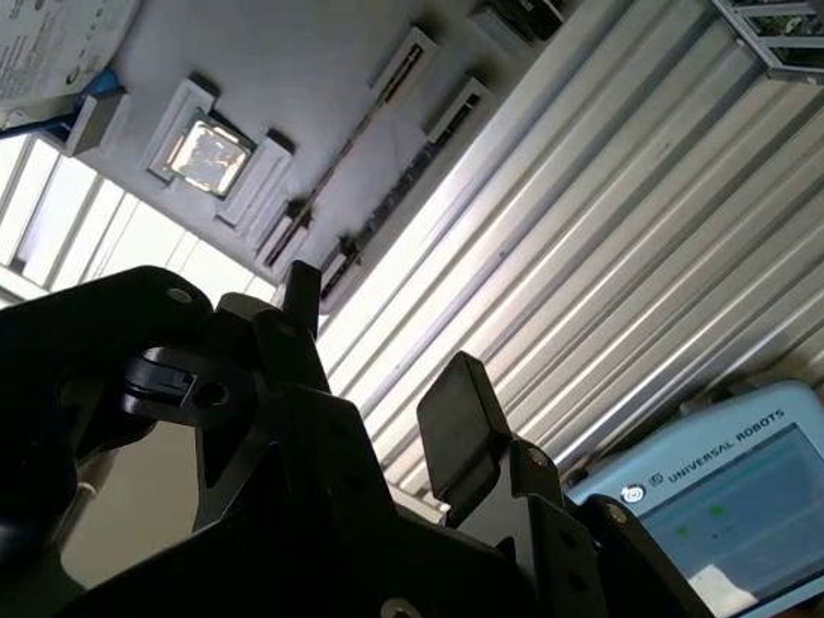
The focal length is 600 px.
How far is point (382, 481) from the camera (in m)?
0.083
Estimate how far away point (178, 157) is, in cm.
31.4
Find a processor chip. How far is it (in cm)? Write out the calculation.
Location: (211, 157)
Opposite edges: (182, 138), (239, 175)
Size in pixels = sqrt((239 - 182)^2 + (175 - 138)^2) = 68 px
Physical size ≈ 3.4 cm
Distance = focal length * physical size / size in pixels = 600 * 3.4 / 68 = 30.0 cm
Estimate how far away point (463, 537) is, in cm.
9.0
